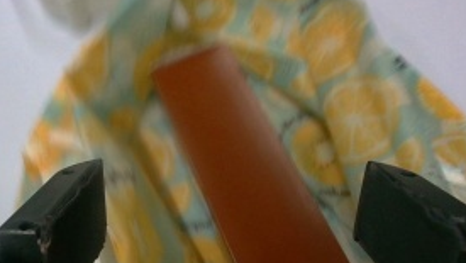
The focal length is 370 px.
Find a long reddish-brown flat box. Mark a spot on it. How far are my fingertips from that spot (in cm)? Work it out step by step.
Where the fingertips would meet: pixel (223, 189), depth ≈ 11.2 cm
Long reddish-brown flat box: pixel (268, 219), depth ≈ 17.6 cm
Forward = object depth - fingertip depth = 17.6 - 11.2 = 6.4 cm
Right of the fingertips ≈ 2.7 cm
Down from the fingertips ≈ 1.8 cm
Total distance = √(forward² + right² + down²) = √(6.4² + 2.7² + 1.8²) = 7.2 cm
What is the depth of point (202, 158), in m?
0.190
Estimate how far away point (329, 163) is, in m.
0.240
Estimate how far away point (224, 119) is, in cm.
19.8
